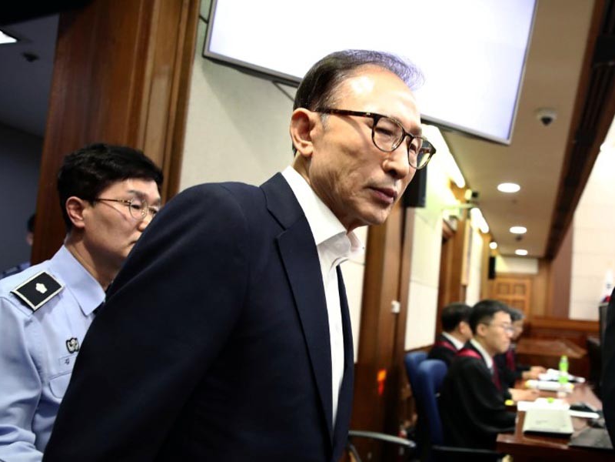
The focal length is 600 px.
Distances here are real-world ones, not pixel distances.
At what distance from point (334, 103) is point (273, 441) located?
502 mm

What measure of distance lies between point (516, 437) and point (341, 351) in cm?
148

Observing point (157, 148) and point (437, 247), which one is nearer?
point (157, 148)

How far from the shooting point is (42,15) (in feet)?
5.86

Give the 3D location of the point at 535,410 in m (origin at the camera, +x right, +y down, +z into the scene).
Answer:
(0.99, 0.78, 2.60)

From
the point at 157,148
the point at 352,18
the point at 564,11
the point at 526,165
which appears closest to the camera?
the point at 157,148

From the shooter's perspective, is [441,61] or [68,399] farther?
[441,61]

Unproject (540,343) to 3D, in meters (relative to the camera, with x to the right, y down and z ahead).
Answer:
(3.29, 1.59, 8.41)

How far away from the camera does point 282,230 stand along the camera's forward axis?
0.84m

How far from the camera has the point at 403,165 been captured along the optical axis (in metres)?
0.92

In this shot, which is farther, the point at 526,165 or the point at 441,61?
the point at 526,165

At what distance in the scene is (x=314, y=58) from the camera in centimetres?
196

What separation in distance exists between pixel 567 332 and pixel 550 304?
5.47m

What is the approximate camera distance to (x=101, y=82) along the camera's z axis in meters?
1.70

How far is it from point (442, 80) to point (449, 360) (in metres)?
2.66

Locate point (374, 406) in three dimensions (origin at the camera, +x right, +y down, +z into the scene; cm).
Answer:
(45, 117, 397)

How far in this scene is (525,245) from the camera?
44.3 ft

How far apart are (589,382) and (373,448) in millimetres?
2734

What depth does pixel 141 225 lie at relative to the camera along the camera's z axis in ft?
4.42

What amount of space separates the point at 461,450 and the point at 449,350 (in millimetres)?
1475

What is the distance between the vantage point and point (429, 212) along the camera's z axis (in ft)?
21.0

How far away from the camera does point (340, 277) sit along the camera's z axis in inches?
41.0

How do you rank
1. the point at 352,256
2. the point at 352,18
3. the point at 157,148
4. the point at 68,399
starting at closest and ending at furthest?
1. the point at 68,399
2. the point at 352,256
3. the point at 157,148
4. the point at 352,18
